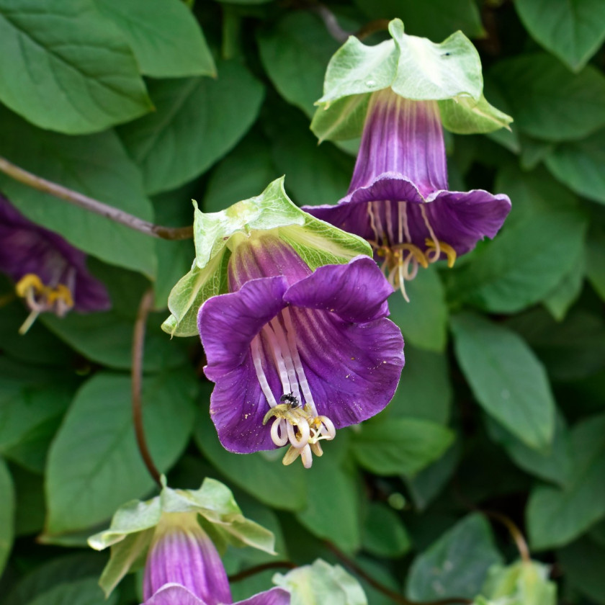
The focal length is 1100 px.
I'm curious how wide the flower petal at column 348, row 363 is. Roughly is fine. Say it as you would aloud.
=> Three centimetres
Could you tell me the width of the purple flower tube at column 297, row 350? Roughly is fine. Say it as you would aloud.
=> Five centimetres
